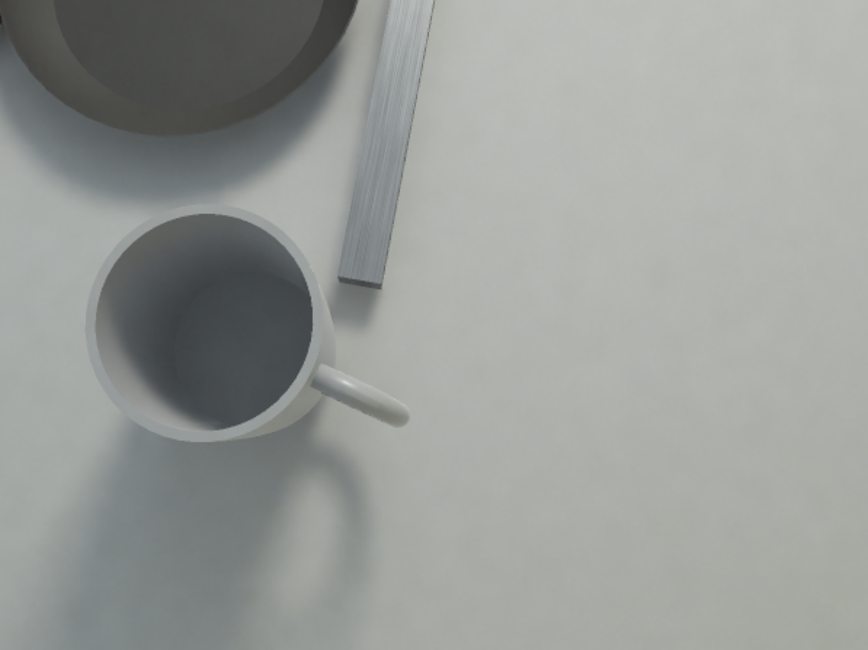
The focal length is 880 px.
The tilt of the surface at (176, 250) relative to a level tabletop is 89°.
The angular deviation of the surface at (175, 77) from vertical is 90°.
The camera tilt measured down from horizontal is 83°.
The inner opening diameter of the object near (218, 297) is 3.1 in.
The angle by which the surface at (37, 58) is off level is 51°.
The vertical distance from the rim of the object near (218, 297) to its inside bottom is 4.1 in.
